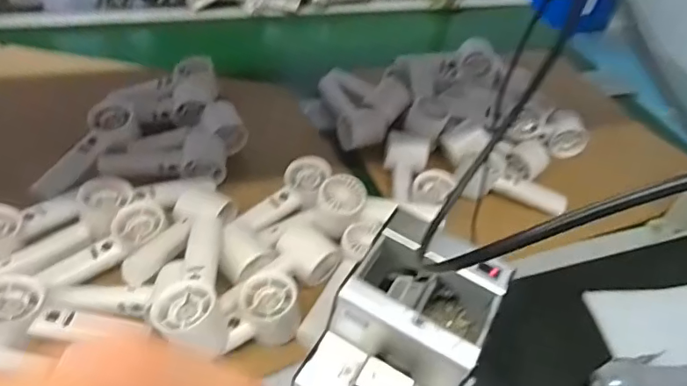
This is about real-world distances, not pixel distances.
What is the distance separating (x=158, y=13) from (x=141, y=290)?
0.692 meters

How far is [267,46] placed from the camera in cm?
116.6

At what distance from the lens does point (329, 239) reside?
0.597 meters

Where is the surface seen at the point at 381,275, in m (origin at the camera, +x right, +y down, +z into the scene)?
(0.038, 0.082, 0.507)

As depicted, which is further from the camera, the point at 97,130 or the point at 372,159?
the point at 372,159

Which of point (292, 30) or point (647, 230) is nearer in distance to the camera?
point (647, 230)

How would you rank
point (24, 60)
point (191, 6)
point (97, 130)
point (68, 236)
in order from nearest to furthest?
point (68, 236), point (97, 130), point (24, 60), point (191, 6)

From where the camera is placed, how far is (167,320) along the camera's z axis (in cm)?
45.7

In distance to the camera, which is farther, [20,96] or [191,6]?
[191,6]

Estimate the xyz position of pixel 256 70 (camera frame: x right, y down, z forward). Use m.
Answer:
(-0.202, -0.284, 1.183)

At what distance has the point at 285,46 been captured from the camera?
1185 mm

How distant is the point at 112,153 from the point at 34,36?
0.453 m

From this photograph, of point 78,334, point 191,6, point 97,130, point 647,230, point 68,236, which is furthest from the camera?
point 191,6

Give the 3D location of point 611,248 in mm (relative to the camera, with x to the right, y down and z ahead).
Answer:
(360, 75, 687)

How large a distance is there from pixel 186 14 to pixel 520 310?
2.770 ft

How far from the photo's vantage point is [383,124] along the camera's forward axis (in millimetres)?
763

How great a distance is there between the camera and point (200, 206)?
593 millimetres

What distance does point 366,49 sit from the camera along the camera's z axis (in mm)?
1233

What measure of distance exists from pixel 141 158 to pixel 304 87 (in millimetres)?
630

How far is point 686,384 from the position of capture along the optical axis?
0.541m

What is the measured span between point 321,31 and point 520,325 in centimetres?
84.2

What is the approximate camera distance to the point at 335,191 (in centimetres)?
59.9

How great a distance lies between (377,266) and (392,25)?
85.7 cm
